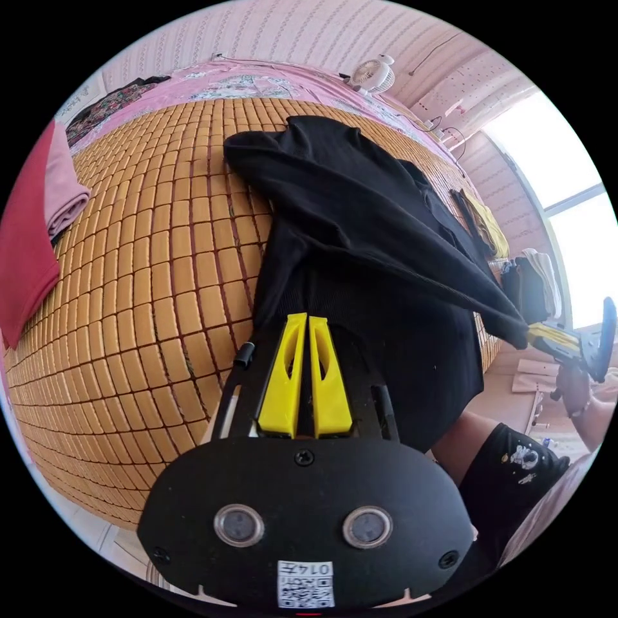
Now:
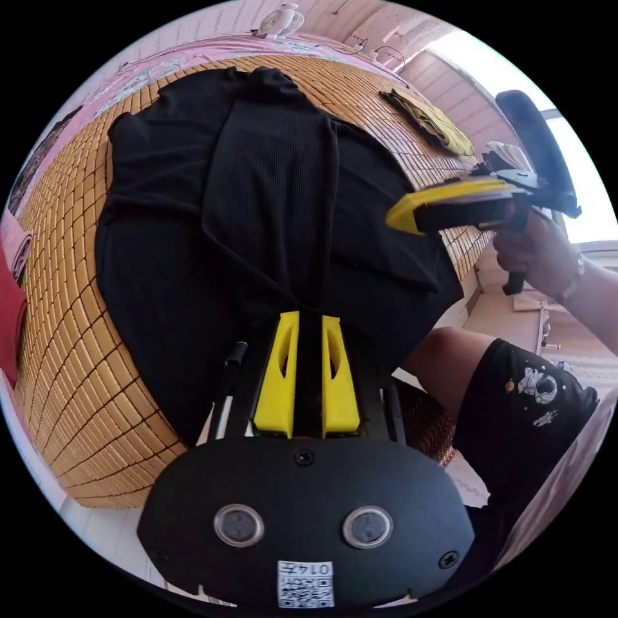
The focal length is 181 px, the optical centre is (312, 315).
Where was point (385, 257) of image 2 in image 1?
[449, 365]
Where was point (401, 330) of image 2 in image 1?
[446, 416]
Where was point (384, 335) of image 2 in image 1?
[437, 419]
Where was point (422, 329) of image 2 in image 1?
[456, 415]
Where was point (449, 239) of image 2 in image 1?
[481, 344]
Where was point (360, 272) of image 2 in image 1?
[436, 376]
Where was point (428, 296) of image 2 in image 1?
[464, 391]
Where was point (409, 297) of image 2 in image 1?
[455, 392]
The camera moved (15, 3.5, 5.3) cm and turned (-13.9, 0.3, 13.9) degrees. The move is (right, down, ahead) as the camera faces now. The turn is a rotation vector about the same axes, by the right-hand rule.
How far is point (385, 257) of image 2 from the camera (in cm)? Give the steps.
Match in image 1: (449, 365)
Lens distortion: too large to triangulate
Estimated depth ≈ 20.2 cm
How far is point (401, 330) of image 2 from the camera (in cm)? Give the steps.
Match in image 1: (446, 416)
Lens distortion: too large to triangulate
Estimated depth ≈ 21.3 cm
